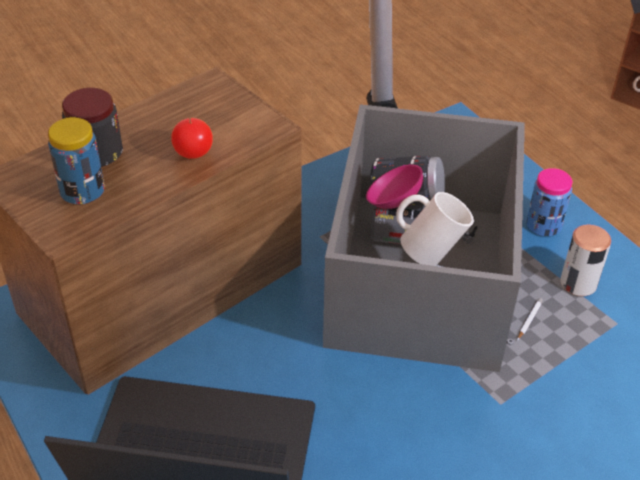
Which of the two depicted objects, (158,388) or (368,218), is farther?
(368,218)

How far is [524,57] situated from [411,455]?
258.1 cm

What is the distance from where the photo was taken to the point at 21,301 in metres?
1.630

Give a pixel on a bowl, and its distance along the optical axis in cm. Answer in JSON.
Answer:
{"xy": [395, 186], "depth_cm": 171.2}

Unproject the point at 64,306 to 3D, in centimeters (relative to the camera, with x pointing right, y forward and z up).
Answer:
(-37.7, 143.5, -9.8)

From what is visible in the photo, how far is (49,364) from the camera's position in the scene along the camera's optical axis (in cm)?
162.7

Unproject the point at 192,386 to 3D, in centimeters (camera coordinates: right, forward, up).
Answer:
(-20.7, 158.3, -23.8)

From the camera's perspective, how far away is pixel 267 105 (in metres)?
1.624

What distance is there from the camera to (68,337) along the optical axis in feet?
4.902

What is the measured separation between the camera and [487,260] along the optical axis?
5.936 ft

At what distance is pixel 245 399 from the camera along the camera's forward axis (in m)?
1.566

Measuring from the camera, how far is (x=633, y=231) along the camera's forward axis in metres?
3.089

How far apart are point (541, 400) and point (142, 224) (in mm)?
701

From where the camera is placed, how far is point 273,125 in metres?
1.586

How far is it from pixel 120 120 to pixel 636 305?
95.6 cm

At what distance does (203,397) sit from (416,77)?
2.343 meters

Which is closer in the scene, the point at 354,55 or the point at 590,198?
the point at 590,198
